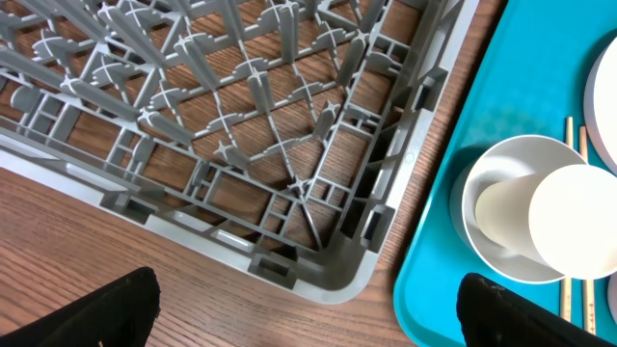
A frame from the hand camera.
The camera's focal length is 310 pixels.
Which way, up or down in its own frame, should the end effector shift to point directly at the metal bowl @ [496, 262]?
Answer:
The gripper should go down.
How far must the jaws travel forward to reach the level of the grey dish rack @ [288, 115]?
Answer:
About 21.6 centimetres along the axis.
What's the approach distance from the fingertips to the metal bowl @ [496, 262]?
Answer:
14.0 centimetres in the pointing direction.
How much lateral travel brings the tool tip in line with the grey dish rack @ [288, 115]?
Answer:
Estimate: 1.9 centimetres left.
